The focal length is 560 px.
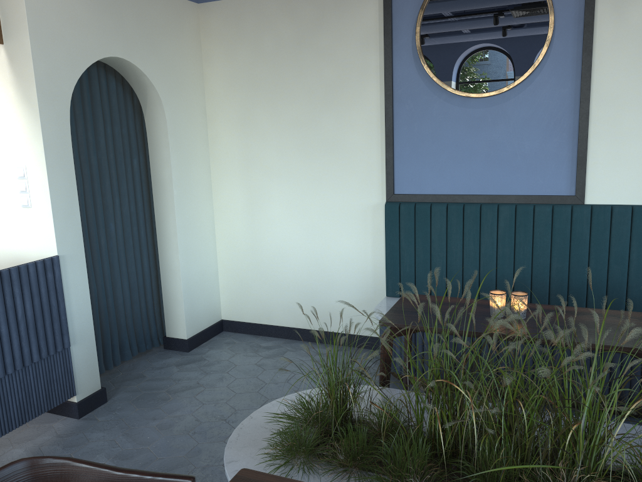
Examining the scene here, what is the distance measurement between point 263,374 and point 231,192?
152 centimetres

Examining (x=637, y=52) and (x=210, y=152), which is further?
(x=210, y=152)

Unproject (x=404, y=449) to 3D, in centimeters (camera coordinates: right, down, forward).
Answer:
(29, 72, 192)

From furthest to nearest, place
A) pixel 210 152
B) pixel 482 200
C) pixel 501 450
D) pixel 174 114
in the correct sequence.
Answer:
1. pixel 210 152
2. pixel 174 114
3. pixel 482 200
4. pixel 501 450

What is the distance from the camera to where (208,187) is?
457 cm

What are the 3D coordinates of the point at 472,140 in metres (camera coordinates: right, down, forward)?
(1.01, -0.67, 3.73)

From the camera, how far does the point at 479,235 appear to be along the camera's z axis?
12.3 feet

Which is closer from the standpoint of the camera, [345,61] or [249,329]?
[345,61]

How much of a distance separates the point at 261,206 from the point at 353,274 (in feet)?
3.03

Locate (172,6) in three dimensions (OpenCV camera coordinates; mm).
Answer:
(-1082, -1709, 4059)

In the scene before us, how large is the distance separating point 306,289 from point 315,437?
244cm

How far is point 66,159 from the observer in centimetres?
325

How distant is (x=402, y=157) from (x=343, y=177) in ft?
1.56

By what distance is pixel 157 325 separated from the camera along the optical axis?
449cm

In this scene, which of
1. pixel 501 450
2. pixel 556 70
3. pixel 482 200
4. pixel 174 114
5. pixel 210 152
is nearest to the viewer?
pixel 501 450

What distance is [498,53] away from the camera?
3.55m

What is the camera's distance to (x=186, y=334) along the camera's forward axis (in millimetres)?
4376

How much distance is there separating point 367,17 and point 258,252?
1.97 meters

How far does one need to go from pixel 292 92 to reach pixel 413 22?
101 cm

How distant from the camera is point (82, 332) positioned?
3.41 metres

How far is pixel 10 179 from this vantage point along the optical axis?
3.25 meters

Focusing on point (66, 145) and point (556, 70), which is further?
point (556, 70)

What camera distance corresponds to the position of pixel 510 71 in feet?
11.6
